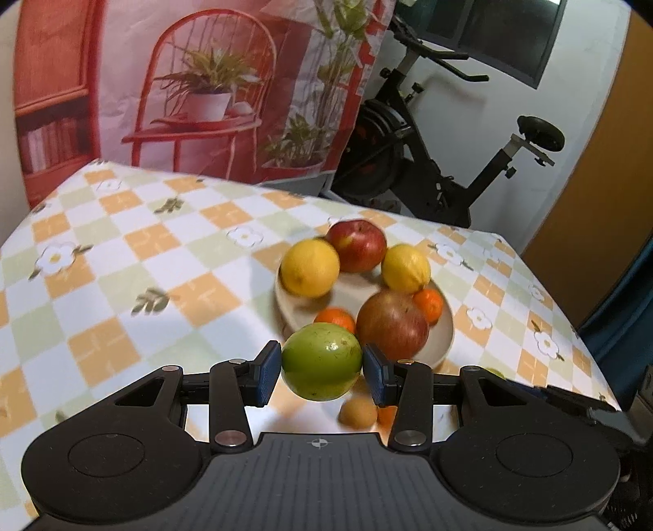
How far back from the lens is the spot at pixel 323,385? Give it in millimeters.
138 mm.

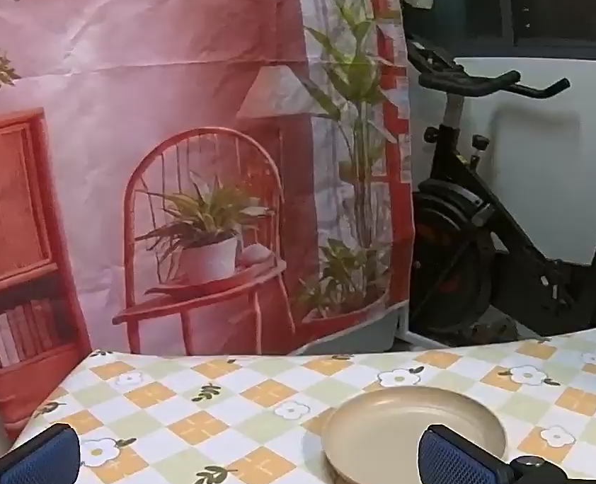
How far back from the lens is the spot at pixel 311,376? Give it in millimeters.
697 mm.

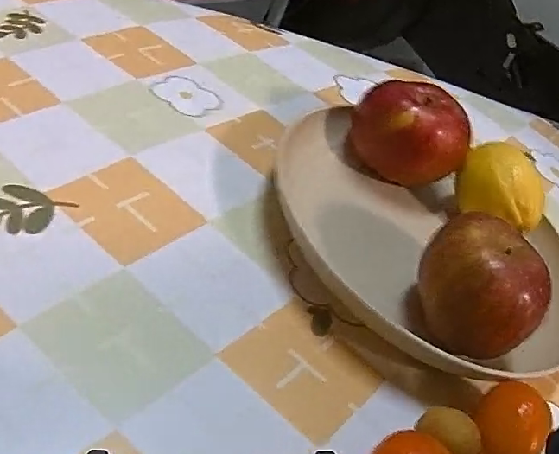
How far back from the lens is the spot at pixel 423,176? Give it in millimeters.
367 mm.

